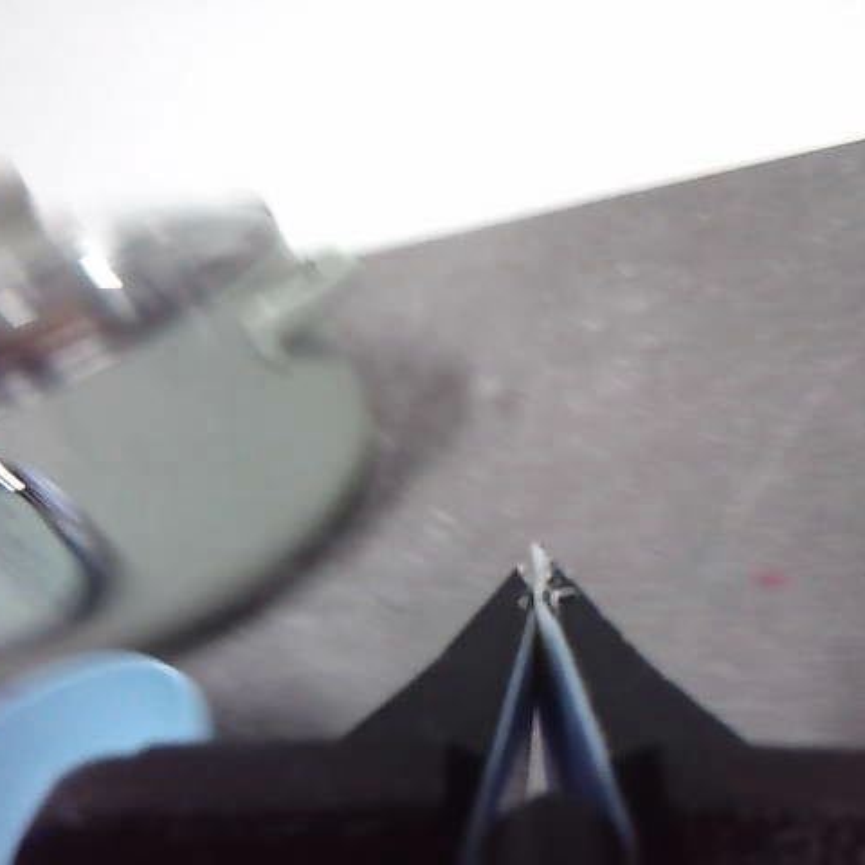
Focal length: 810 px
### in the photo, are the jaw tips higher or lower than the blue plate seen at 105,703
Higher

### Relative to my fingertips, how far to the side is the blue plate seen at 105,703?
Left by 15.0 cm

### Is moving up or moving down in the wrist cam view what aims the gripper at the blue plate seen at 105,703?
Down

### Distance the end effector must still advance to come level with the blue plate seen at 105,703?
11.5 cm

